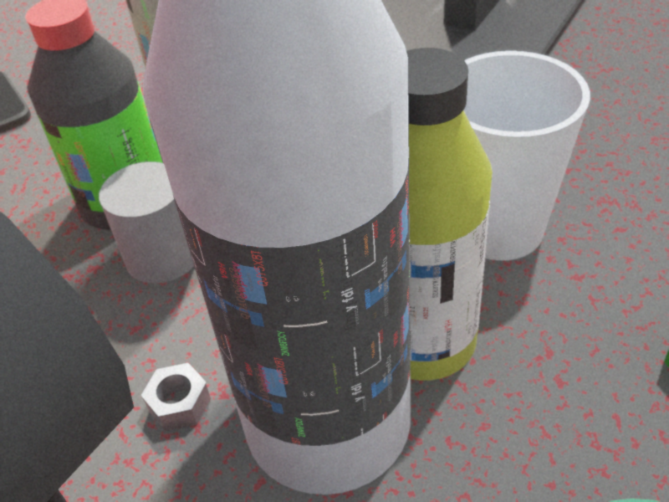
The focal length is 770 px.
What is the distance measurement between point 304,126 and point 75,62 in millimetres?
237

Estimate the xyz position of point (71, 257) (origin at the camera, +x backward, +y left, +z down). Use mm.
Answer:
(-440, 150, 4)

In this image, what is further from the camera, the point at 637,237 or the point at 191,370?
the point at 637,237

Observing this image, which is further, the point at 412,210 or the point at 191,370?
the point at 191,370

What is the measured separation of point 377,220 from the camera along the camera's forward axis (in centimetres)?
22.9

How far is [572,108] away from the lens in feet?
1.231

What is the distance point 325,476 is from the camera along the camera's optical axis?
317 mm

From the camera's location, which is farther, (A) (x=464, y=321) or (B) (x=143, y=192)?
(B) (x=143, y=192)

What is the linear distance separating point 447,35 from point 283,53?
0.397 m

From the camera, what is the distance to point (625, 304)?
15.23 inches

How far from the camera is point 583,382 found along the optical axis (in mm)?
357

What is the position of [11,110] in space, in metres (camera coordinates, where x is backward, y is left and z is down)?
(-0.534, 0.224, -0.097)

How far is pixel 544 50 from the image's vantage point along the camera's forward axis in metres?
0.535

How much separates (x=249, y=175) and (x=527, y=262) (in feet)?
0.805

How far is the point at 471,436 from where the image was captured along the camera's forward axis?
342 mm

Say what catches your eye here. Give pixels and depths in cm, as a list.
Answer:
- cup [527,156]: 35.1 cm
- bottle [86,103]: 39.2 cm

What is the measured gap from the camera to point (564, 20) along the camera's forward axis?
56.0cm

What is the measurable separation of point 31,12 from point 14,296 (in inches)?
12.24
